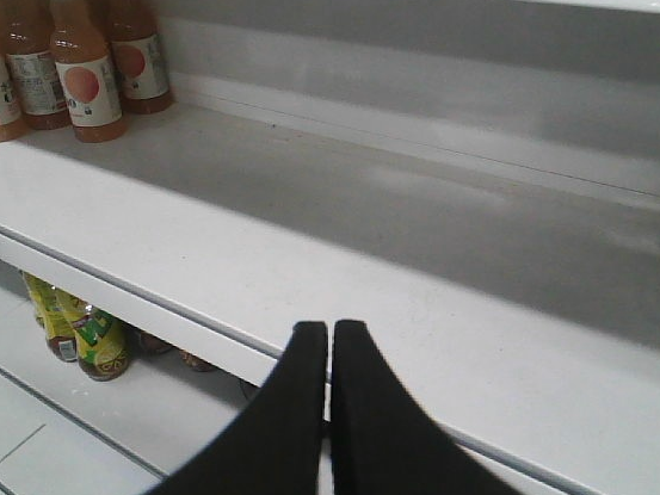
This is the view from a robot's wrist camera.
Q: Tell me how far into the scene pixel (308,190) sits, measured from the camera.
A: Approx. 0.637 metres.
Q: Work out whether pixel (440,55) or pixel (573,483) is the more distant one.
A: Pixel (440,55).
Q: Compute the depth of pixel (100,452) in camera coordinates.
A: Approx. 0.744 metres.
